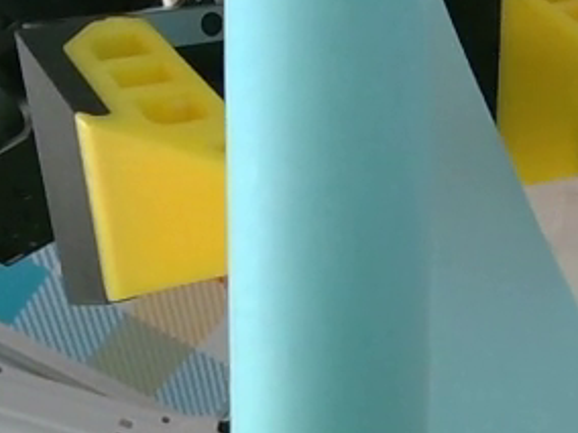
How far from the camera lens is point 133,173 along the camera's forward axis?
137mm

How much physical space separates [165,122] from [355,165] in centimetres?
9.5

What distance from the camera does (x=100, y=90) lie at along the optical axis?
0.146m

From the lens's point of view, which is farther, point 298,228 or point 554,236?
point 554,236

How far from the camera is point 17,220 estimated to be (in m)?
0.316

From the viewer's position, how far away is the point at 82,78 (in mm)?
148

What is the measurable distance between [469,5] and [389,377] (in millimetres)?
178

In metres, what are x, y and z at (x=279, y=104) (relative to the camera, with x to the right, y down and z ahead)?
(-0.001, -0.008, 0.058)

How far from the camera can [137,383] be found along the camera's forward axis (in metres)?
0.867

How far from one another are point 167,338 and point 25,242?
531mm

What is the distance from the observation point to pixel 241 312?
0.058 meters

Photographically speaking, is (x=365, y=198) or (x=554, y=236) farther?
(x=554, y=236)

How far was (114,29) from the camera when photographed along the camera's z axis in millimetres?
165

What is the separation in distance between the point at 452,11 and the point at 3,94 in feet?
0.580

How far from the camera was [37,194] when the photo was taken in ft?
0.999

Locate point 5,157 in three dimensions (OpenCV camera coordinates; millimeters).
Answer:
(-103, -21, 295)

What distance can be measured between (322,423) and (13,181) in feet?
0.889

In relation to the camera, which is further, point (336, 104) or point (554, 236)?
point (554, 236)

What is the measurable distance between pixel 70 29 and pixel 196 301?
0.676 meters

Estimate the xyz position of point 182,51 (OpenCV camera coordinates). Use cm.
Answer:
(-2.6, -4.0, 20.2)

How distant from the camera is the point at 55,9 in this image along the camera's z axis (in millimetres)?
257
